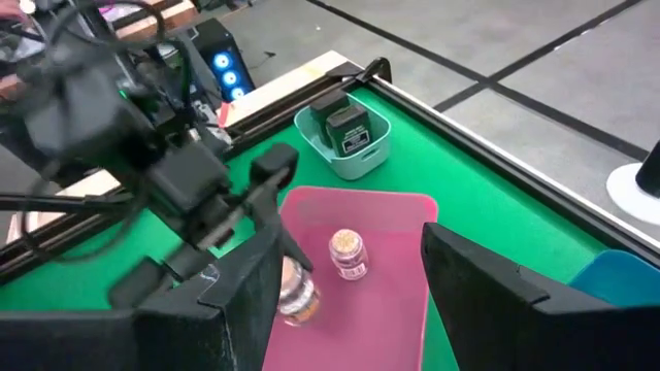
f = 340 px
Q1. What distance is the spot at (360, 217) from the camera at? (Unit: metres)
A1. Approximately 0.46 m.

Q2. From the camera, how far is the spot at (347, 56)? (Unit: metres)
A2. About 2.53 m from the camera.

Q3. distance from camera to the spot at (213, 189)? (Unit: metres)
A3. The camera is 0.26 m from the spot at (213, 189).

Q4. Out of the spot at (602, 170) and the spot at (230, 317), which one is the farther away?
A4. I think the spot at (602, 170).

Q5. which one is more distant the spot at (594, 95) or the spot at (644, 146)
A5. Probably the spot at (594, 95).

Q6. The spot at (213, 189) and the spot at (347, 56): distance? (Unit: metres)
A6. Close to 2.49 m.

